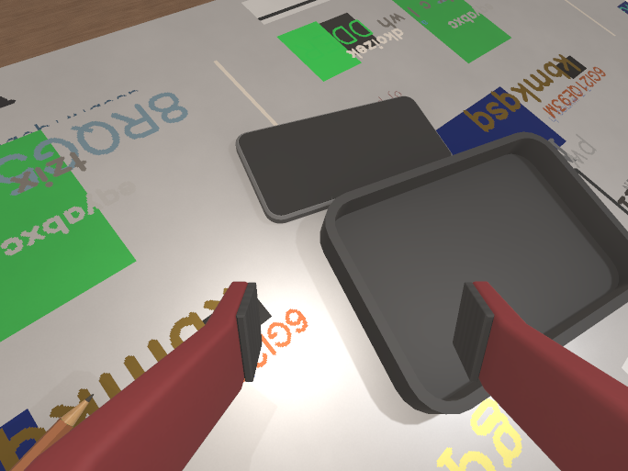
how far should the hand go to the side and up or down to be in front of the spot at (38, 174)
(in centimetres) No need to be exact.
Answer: left by 18 centimeters / up by 1 centimeter
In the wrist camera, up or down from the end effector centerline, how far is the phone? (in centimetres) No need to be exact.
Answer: up by 2 centimeters
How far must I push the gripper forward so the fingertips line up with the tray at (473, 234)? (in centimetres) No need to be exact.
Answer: about 12 centimeters
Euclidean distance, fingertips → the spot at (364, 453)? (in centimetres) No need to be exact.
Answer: about 10 centimeters
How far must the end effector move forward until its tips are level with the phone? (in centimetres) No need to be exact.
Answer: about 15 centimeters
